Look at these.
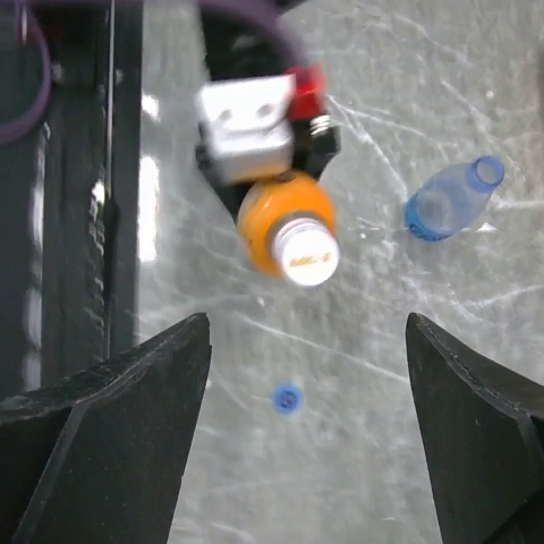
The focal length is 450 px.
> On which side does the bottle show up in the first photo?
Right.
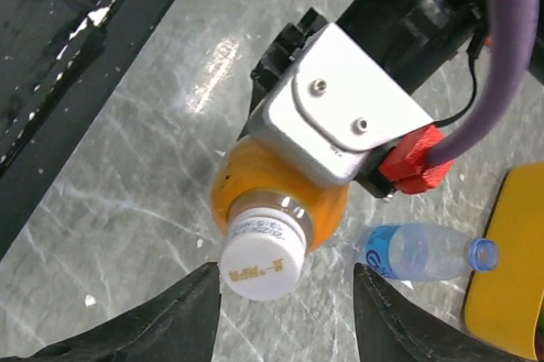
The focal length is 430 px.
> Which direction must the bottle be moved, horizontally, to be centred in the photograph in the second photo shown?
Left.
